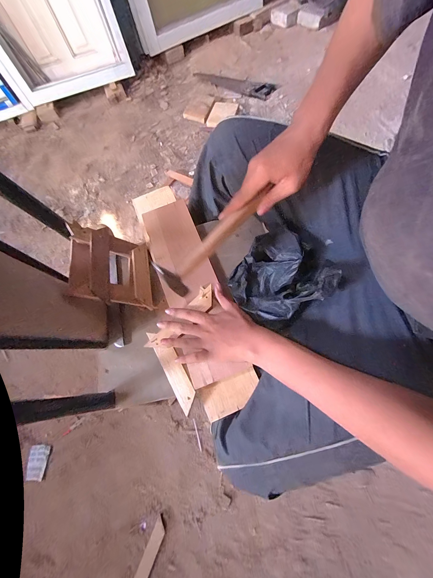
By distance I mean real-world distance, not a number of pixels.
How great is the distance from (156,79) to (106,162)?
821 mm

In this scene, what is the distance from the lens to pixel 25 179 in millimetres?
1517

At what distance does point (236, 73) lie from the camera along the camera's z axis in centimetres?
155.4

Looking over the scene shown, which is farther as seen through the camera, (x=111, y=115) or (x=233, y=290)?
(x=111, y=115)

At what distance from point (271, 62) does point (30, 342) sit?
6.831ft

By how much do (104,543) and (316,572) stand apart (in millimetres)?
583

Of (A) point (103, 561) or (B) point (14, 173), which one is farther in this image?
(B) point (14, 173)

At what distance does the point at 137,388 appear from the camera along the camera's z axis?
46.7 centimetres

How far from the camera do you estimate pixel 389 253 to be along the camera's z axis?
0.887 feet

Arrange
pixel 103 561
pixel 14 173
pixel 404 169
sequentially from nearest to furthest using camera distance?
1. pixel 404 169
2. pixel 103 561
3. pixel 14 173

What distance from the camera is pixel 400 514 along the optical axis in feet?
2.176

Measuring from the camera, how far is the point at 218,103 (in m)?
1.425

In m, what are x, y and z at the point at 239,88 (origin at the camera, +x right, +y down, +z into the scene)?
(0.145, -1.278, 1.484)

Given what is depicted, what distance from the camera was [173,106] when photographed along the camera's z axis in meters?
1.528

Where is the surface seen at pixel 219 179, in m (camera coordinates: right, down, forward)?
(0.006, -0.229, 0.489)

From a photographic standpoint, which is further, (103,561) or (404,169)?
(103,561)

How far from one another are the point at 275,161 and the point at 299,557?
968mm

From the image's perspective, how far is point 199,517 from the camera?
67.3 centimetres

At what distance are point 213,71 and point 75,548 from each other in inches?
95.38

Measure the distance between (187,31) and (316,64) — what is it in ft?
2.941

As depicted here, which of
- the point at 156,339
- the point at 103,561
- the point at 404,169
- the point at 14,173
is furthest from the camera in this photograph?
the point at 14,173

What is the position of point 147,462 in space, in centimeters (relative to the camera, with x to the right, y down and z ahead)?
(-21.7, 54.7, 73.6)

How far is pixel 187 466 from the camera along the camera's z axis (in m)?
0.731
